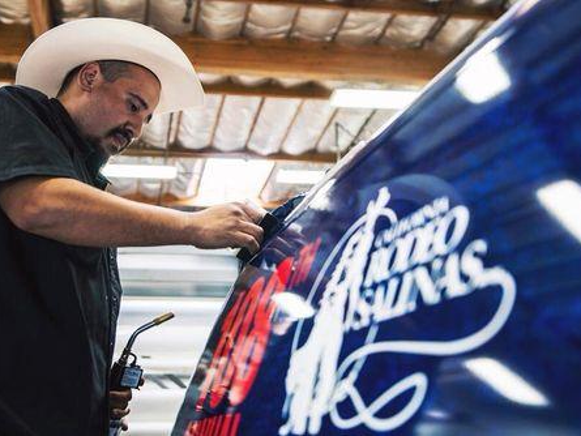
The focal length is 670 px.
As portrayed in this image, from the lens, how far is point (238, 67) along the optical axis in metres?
6.36

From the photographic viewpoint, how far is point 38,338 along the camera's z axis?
4.07 ft

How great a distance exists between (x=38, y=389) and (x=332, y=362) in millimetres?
770

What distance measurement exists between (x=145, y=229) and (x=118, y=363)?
0.50 meters

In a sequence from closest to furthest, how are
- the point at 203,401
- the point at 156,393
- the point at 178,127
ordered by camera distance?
1. the point at 203,401
2. the point at 156,393
3. the point at 178,127

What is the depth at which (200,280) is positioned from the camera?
16.7ft

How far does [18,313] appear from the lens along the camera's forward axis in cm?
123

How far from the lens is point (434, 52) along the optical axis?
267 inches

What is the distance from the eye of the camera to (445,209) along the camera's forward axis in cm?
59

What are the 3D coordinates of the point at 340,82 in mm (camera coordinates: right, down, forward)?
(538, -1471, 7347)

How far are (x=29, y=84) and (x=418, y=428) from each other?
169 cm

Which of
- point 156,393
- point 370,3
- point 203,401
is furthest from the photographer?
point 370,3

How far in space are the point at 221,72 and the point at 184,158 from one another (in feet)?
9.30

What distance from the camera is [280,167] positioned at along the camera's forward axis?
953 centimetres

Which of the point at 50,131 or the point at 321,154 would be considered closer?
the point at 50,131

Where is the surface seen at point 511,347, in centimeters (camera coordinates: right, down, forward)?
(15, 9, 45)

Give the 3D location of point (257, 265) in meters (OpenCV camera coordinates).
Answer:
(-0.06, 0.09, 1.20)

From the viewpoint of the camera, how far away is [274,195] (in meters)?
10.4

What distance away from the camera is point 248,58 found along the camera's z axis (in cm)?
641

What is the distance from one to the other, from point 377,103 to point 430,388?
264 inches

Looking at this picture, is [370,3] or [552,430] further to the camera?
[370,3]

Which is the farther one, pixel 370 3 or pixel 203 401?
pixel 370 3

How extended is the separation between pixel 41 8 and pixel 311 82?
3061 millimetres
